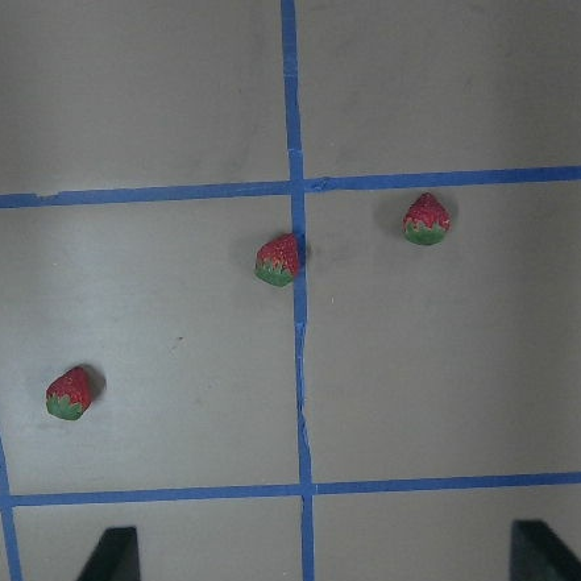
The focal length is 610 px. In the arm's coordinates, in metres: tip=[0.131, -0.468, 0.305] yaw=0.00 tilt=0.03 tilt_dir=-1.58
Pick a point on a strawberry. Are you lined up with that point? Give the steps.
Strawberry: pixel (69, 395)
Going straight down, the gripper lands at: (294, 337)
Error right in the image: about -0.165 m
Error up in the image: about -0.034 m
Image right, in the arm's axes = (cos(yaw), sin(yaw)) = (cos(0.00), sin(0.00)) = (1.000, 0.000)
Image up, in the arm's axes = (-sin(yaw), cos(yaw)) = (0.000, 1.000)
Move = error right * image right + error up * image up = -0.165 * (1.000, 0.000) + (-0.034) * (0.000, 1.000) = (-0.165, -0.034) m
New position = tip + move = (0.131, -0.468) + (-0.165, -0.034) = (-0.034, -0.502) m
Length of the move = sqrt((-0.165)^2 + (-0.034)^2) = 0.168 m
Lined up (within 0.02 m)? 0.168 >= 0.02, so no
